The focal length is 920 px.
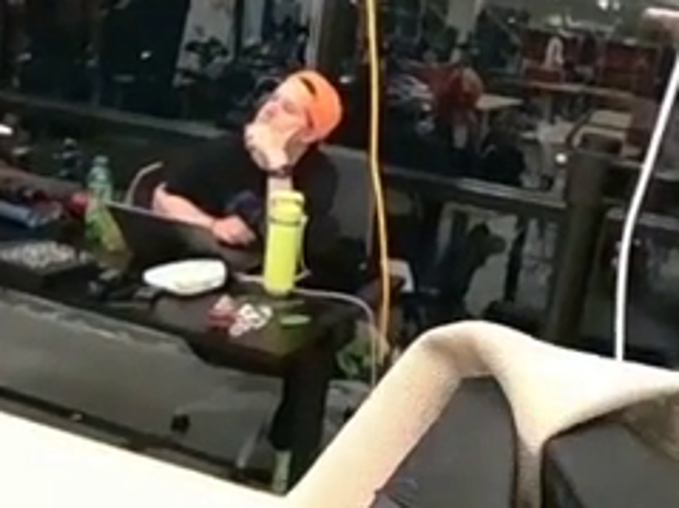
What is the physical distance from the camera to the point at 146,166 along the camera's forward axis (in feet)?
7.78

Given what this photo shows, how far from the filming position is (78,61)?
142.03 inches

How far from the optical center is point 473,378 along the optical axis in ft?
0.34

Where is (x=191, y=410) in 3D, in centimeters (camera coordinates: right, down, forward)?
(-47.7, 51.1, 304.9)

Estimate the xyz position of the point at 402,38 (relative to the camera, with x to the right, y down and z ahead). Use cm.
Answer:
(23.1, -77.9, 331.9)

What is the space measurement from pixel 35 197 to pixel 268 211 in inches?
21.45

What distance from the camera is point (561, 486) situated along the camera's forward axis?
78 millimetres

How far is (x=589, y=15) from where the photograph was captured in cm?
313.9

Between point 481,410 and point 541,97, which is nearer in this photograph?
point 481,410

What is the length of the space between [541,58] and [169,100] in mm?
1401

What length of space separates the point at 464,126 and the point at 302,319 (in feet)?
4.89

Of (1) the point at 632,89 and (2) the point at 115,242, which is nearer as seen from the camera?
(2) the point at 115,242

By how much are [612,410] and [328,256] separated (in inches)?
90.61

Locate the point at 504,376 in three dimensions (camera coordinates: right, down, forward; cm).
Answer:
(1.8, 1.3, 10.0)

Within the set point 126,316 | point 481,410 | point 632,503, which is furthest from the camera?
point 126,316

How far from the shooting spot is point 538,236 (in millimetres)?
3195

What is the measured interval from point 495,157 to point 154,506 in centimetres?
243.2

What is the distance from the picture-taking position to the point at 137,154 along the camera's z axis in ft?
8.09

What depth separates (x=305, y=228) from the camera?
2350 millimetres

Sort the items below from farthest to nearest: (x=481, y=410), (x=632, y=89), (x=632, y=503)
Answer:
(x=632, y=89) > (x=481, y=410) > (x=632, y=503)

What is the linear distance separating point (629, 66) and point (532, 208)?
0.60 m

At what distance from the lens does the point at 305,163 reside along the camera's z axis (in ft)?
7.81

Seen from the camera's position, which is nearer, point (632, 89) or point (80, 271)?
point (80, 271)
